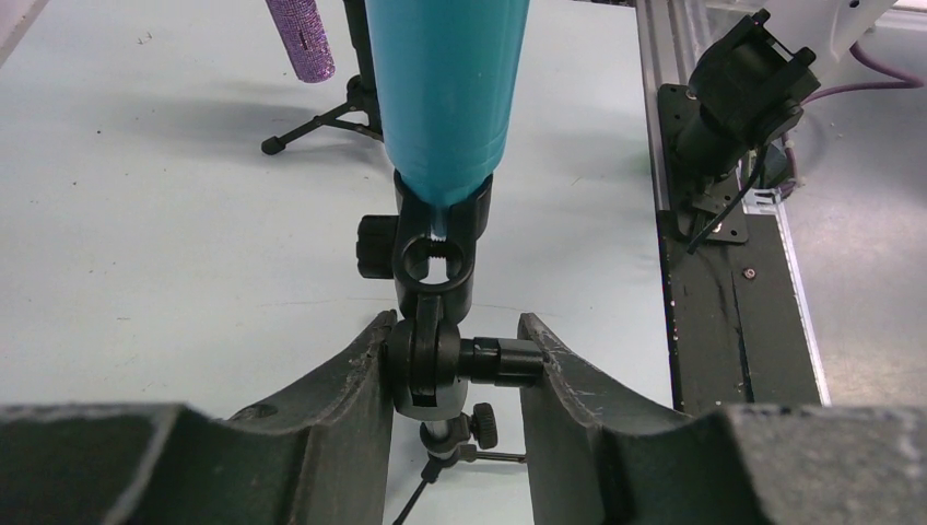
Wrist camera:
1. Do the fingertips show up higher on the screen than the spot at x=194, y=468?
Yes
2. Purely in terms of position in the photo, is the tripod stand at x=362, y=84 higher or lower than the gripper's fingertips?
Higher
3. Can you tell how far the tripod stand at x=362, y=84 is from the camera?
16.7 inches
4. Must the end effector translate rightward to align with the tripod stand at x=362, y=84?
No
